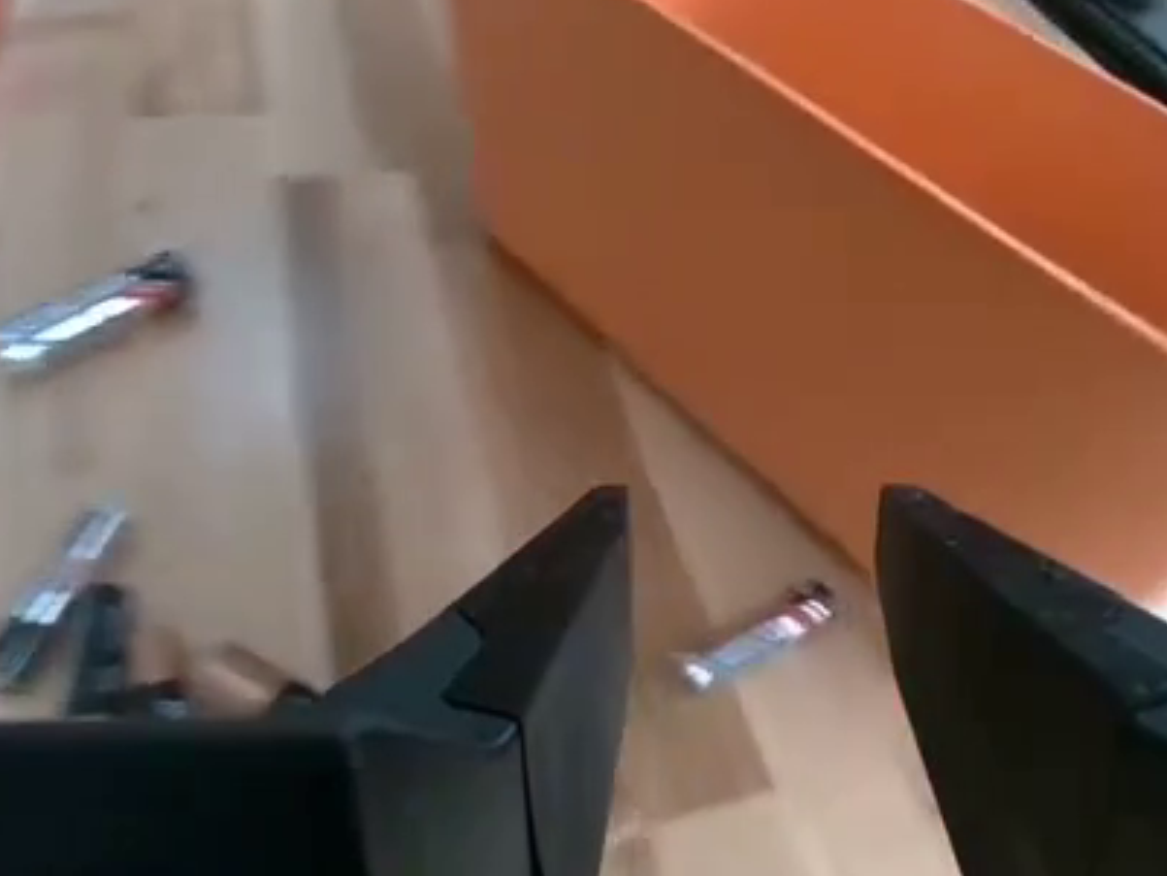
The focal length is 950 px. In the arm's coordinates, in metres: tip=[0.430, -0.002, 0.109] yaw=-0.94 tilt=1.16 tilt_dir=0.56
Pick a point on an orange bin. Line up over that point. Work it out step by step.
Orange bin: at (953, 158)
Where the gripper would land: (641, 857)
Offset right in the image ≈ 0.105 m
Offset up in the image ≈ 0.237 m
Image right, in the arm's axes = (cos(yaw), sin(yaw)) = (cos(-0.94), sin(-0.94)) = (0.590, -0.808)
Image up, in the arm's axes = (-sin(yaw), cos(yaw)) = (0.808, 0.590)
Move = offset right × image right + offset up × image up = 0.105 × (0.590, -0.808) + 0.237 × (0.808, 0.590) = (0.253, 0.055) m
New position = tip + move = (0.430, -0.002) + (0.253, 0.055) = (0.683, 0.053) m
Length of the move = √(0.253² + 0.055²) = 0.259 m
Lined up before moving (within 0.02 m)? 0.259 ≥ 0.02, so no
